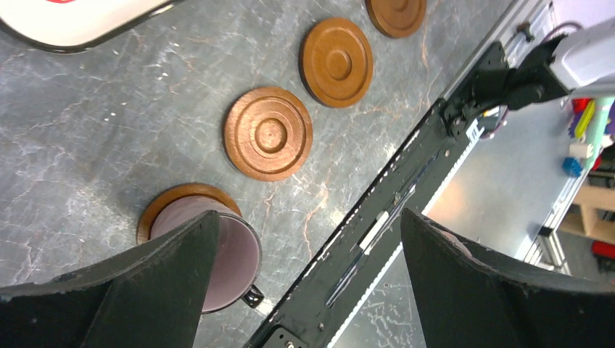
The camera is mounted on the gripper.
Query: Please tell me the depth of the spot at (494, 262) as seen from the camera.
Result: roughly 8.2 cm
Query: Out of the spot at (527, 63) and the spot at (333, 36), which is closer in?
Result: the spot at (333, 36)
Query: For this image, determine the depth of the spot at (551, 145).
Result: roughly 74.7 cm
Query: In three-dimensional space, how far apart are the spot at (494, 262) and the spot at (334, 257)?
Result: roughly 38.4 cm
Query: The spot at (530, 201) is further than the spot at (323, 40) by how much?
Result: roughly 35.8 cm
